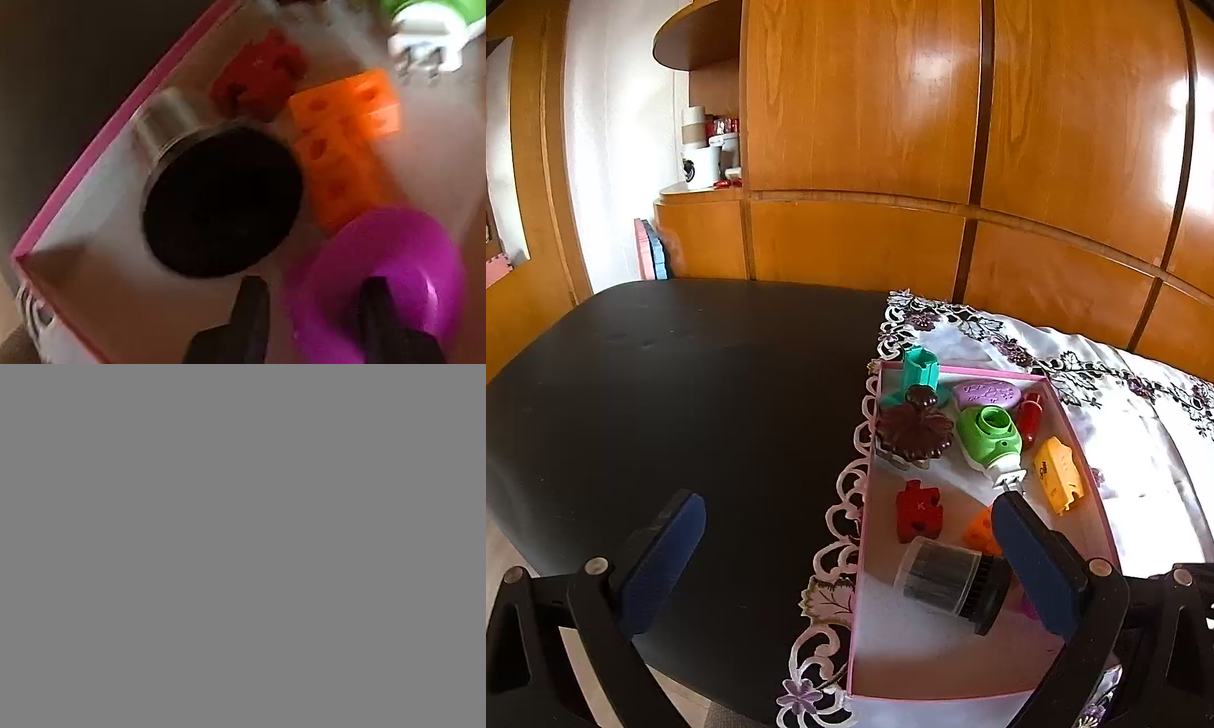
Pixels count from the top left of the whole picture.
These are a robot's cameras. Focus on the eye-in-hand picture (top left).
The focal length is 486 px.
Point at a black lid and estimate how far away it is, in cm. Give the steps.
Location: (222, 195)
Edges: (142, 223), (302, 177)
Apparent size = √((302 − 142)² + (223 − 177)²) = 166 px
True size ≈ 5.9 cm
Depth = focal length × true size ÷ apparent size = 486 × 5.9 ÷ 166 = 17.3 cm
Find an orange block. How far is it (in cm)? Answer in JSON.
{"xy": [344, 148], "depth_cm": 17.1}
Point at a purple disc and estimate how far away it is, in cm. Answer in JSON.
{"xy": [418, 268], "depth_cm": 12.2}
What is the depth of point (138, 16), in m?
0.325
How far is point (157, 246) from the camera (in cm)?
15.8
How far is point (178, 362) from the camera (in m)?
0.165
